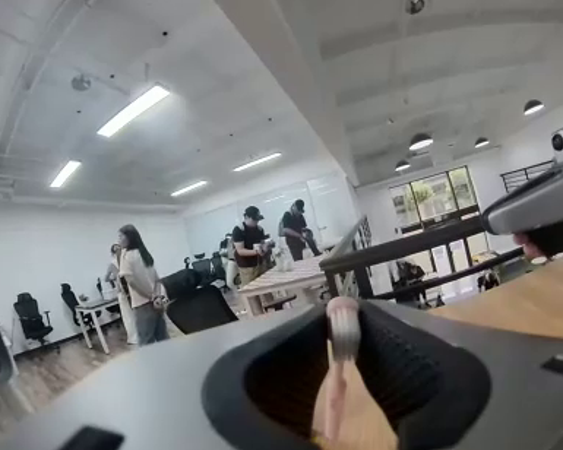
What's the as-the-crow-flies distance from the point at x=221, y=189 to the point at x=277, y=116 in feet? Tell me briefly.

~9.1 ft

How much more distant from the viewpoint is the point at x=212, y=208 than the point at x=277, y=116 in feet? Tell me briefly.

Around 6.3 ft deeper.

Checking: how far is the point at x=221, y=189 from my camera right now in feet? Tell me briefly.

20.5 ft, roughly.

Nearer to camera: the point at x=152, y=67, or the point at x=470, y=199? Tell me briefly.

Going with the point at x=152, y=67.

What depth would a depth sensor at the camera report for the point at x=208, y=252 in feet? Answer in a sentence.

That's 20.6 ft.

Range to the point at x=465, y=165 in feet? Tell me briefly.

Close to 17.4 ft.

